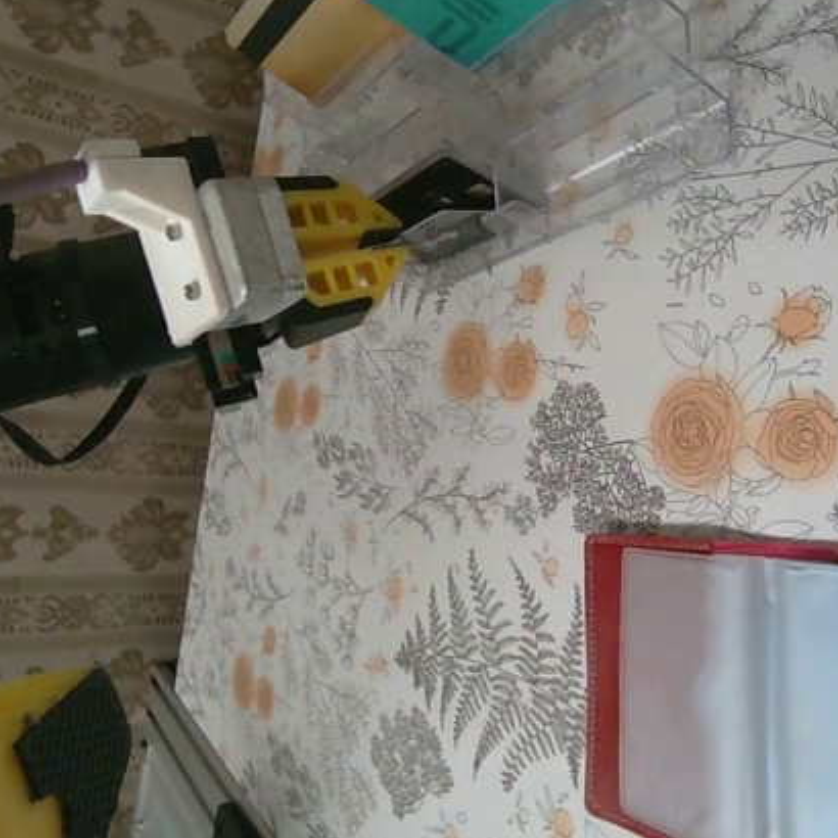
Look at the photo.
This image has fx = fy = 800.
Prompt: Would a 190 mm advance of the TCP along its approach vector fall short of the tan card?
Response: yes

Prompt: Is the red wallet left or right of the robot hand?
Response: right

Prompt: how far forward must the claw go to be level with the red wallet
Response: roughly 107 mm

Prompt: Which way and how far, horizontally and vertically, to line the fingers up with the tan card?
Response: left by 85 mm, then up by 78 mm

